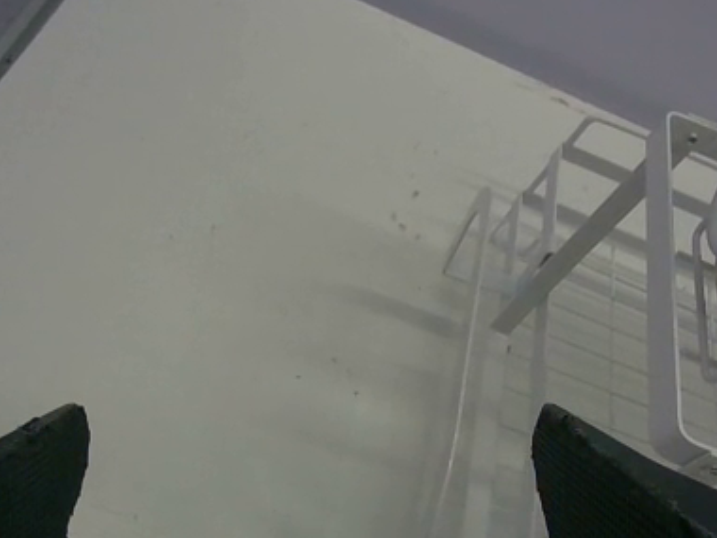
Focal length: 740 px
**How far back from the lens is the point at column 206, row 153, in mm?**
Around 545 mm.

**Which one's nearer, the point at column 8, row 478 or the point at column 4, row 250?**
The point at column 8, row 478.

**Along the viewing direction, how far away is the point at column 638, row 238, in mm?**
Around 637 mm.

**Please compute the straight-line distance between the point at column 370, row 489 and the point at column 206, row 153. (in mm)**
Around 270 mm.

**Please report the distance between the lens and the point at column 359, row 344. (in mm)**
Around 495 mm.

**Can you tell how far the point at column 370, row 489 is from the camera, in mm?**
Around 439 mm.

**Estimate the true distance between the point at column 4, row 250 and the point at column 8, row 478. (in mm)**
Around 380 mm.

